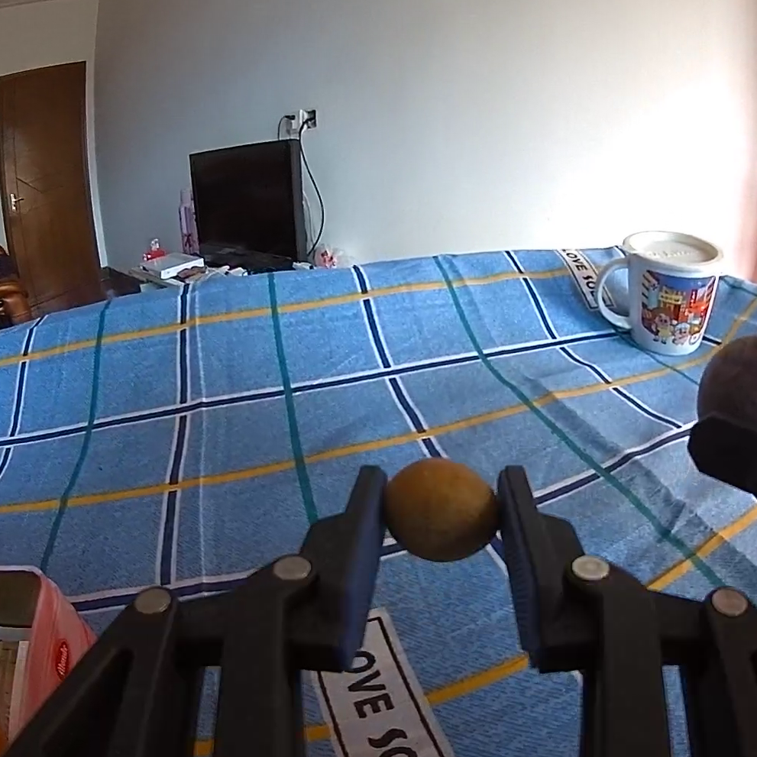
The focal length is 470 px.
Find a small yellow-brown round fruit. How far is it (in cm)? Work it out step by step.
Position in the image: (439, 506)
Endpoints: (441, 457), (441, 561)
Span in the image = 561 − 457 = 104 px
Physical span ≈ 2.5 cm
Depth = focal length × physical span ÷ span in the image = 470 × 2.5 ÷ 104 = 11.3 cm
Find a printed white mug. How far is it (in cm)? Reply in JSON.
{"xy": [673, 268], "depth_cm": 34.8}
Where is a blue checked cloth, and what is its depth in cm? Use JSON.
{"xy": [172, 438], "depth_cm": 26.9}
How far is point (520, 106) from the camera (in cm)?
109.0
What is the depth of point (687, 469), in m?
0.24
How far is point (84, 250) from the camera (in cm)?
318.2
